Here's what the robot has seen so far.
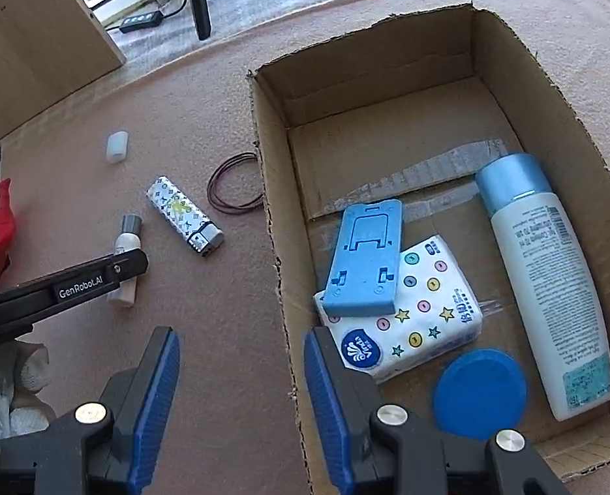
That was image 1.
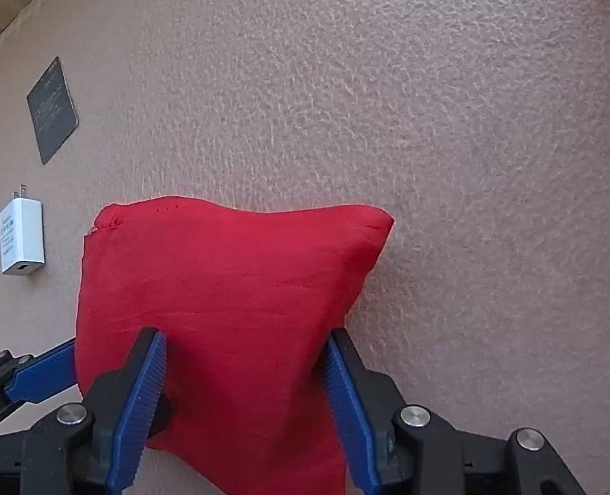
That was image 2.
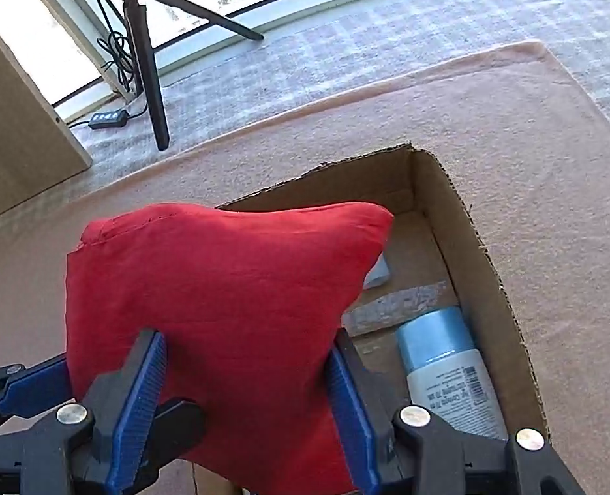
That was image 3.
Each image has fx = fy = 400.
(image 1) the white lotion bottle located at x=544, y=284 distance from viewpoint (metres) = 0.173
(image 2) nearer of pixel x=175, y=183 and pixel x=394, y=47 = pixel x=394, y=47
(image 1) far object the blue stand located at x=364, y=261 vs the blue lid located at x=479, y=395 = blue stand
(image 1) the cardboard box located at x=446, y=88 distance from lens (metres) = 0.261
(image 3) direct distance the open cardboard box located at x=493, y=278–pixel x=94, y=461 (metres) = 0.187
